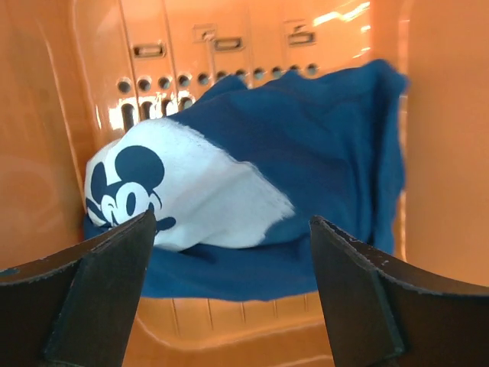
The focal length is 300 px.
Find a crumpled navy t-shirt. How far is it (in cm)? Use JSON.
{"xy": [313, 145], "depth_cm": 22.1}
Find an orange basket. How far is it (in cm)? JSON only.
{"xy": [46, 130], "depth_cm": 19.2}
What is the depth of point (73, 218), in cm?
20.6
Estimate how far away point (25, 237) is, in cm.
16.8
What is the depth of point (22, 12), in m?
0.180
